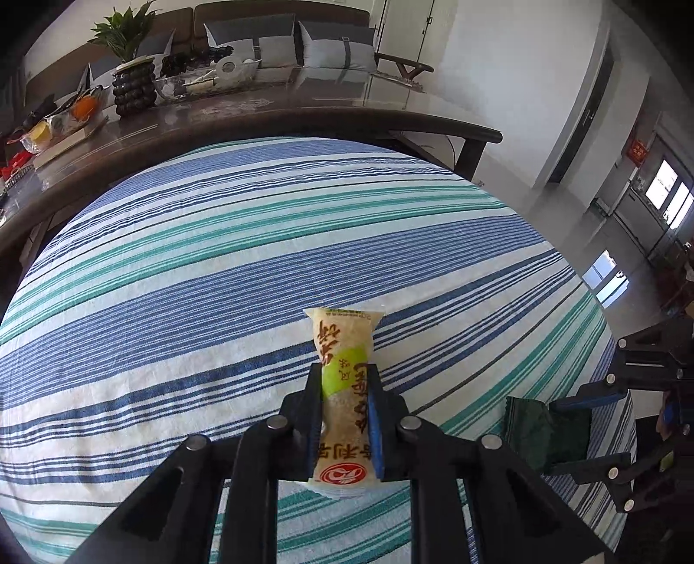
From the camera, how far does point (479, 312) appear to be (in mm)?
174

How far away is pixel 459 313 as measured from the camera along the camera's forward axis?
17.0 cm

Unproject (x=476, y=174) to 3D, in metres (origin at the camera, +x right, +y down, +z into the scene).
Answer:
(0.890, -0.832, 1.463)

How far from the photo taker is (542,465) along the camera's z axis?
0.105 metres

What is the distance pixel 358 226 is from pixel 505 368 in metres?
0.153

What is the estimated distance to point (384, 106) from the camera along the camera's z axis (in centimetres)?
37.5

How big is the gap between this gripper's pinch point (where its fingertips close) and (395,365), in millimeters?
32

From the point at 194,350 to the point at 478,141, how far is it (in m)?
0.752

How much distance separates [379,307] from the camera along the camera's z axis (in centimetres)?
16.3

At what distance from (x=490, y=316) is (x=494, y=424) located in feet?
0.261

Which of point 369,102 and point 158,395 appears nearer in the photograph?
point 158,395

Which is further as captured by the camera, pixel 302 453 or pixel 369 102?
pixel 369 102

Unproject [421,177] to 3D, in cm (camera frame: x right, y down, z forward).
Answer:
(9.5, -14.6, 28.4)

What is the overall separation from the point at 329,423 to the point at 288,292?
0.088 metres

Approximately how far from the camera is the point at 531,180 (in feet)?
5.430

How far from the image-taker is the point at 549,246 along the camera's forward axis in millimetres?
261

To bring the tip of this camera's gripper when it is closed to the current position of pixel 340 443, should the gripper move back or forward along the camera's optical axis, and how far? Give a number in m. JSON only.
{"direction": "back", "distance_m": 0.042}

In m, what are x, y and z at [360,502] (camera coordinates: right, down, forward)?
(0.008, 0.093, 0.097)

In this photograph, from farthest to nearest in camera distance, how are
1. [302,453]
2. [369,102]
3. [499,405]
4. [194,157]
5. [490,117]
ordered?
[490,117], [369,102], [194,157], [499,405], [302,453]

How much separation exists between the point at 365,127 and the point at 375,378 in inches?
15.97

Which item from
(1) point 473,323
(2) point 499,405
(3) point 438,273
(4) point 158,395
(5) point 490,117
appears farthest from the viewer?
(5) point 490,117

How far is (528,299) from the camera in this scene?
0.634 feet

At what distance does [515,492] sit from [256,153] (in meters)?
0.347

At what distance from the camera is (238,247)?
0.175 m

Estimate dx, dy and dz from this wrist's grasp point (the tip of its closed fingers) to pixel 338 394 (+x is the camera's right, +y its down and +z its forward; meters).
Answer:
(-0.001, 0.001, -0.033)

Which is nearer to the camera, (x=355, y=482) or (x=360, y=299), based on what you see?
(x=355, y=482)

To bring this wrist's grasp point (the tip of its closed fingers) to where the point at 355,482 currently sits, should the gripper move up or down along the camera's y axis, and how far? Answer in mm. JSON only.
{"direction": "down", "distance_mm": 33}
